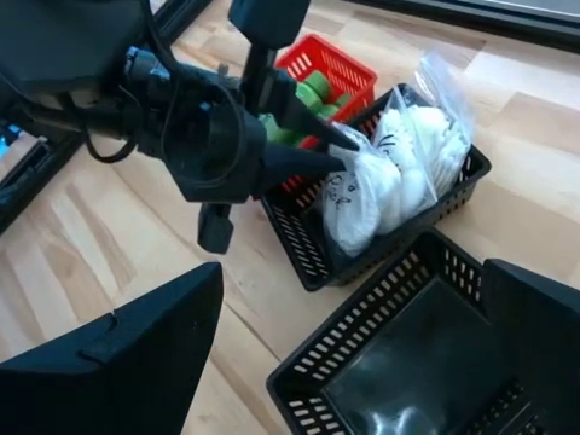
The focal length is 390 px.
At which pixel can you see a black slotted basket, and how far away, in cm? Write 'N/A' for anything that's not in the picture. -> x=301, y=247, 32.1 centimeters
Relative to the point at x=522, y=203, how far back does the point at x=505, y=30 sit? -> ~6.5 centimeters
